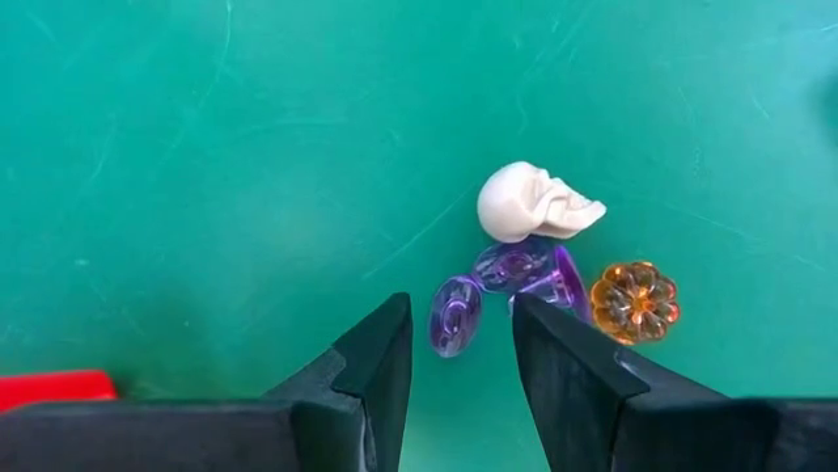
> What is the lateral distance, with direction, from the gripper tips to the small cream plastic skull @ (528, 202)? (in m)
Right: 0.018 metres
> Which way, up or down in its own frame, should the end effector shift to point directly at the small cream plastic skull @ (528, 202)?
Up
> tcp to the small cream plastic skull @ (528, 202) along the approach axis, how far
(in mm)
12 millimetres
